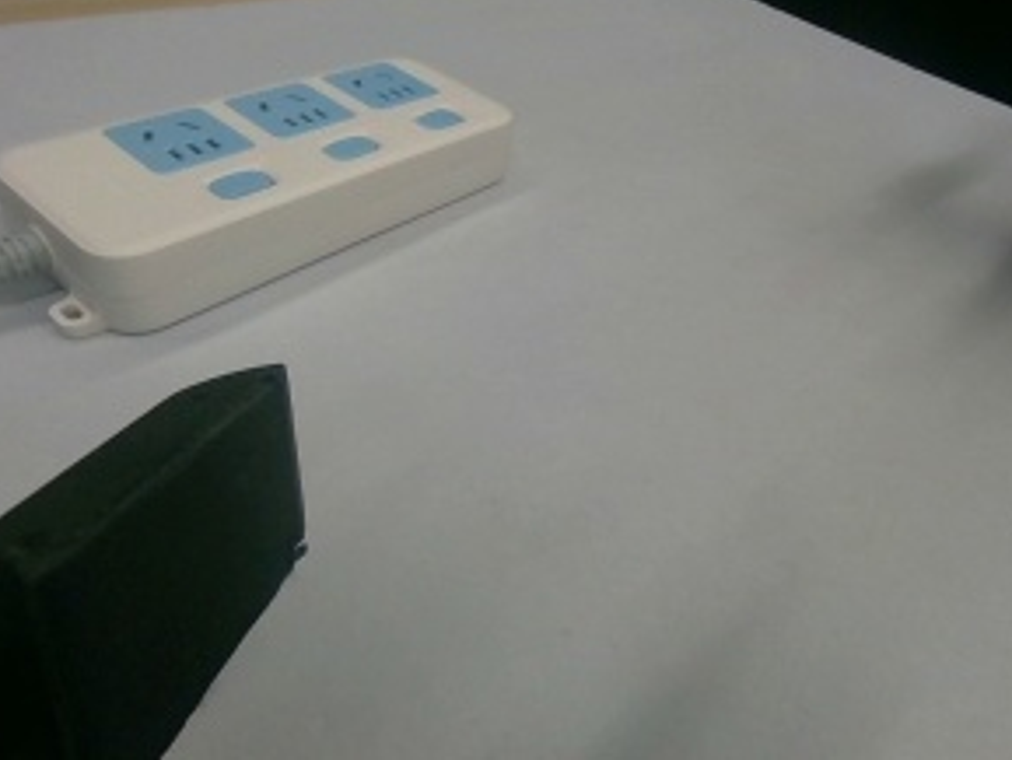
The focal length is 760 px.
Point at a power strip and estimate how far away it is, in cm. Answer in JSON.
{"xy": [183, 201], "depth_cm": 22.1}
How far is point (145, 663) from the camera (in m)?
0.063
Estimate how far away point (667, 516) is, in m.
0.207
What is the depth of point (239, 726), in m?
0.147
